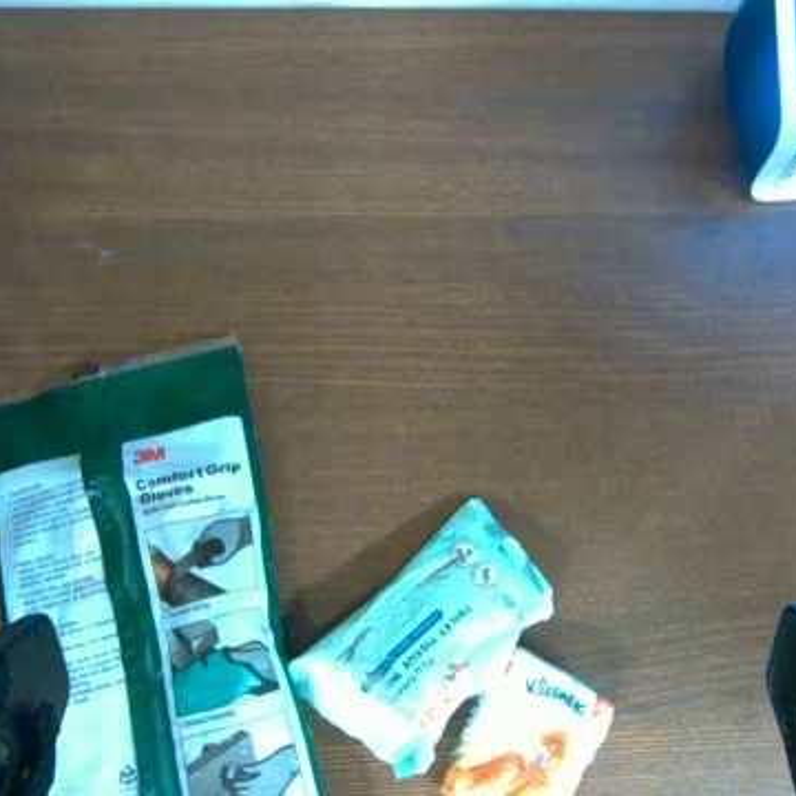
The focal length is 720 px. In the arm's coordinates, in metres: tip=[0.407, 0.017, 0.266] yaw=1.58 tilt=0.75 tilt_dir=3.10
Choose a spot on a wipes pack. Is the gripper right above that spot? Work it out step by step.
Wipes pack: pixel (416, 653)
Where the gripper would land: (395, 624)
Offset right in the picture ≈ 0.010 m
Offset up in the picture ≈ -0.012 m
Picture right, in the arm's axes = (cos(yaw), sin(yaw)) = (cos(1.58), sin(1.58)) = (-0.009, 1.000)
Picture up, in the arm's axes = (-sin(yaw), cos(yaw)) = (-1.000, -0.009)
Move = offset right × picture right + offset up × picture up = 0.010 × (-0.009, 1.000) + (-0.012) × (-1.000, -0.009) = (0.012, 0.010) m
Goal = tip + move = (0.407, 0.017) + (0.012, 0.010) = (0.419, 0.027) m
Length of the move = √(0.012² + 0.010²) = 0.016 m
Lined up (within 0.02 m)? 0.016 < 0.02, so yes
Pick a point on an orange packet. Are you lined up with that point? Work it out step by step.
Orange packet: pixel (536, 732)
Where the gripper would land: (395, 624)
Offset right in the picture ≈ 0.066 m
Offset up in the picture ≈ -0.048 m
Picture right, in the arm's axes = (cos(yaw), sin(yaw)) = (cos(1.58), sin(1.58)) = (-0.009, 1.000)
Picture up, in the arm's axes = (-sin(yaw), cos(yaw)) = (-1.000, -0.009)
Move = offset right × picture right + offset up × picture up = 0.066 × (-0.009, 1.000) + (-0.048) × (-1.000, -0.009) = (0.047, 0.066) m
Goal = tip + move = (0.407, 0.017) + (0.047, 0.066) = (0.454, 0.083) m
Length of the move = √(0.047² + 0.066²) = 0.081 m
Lined up (within 0.02 m)? 0.081 ≥ 0.02, so no
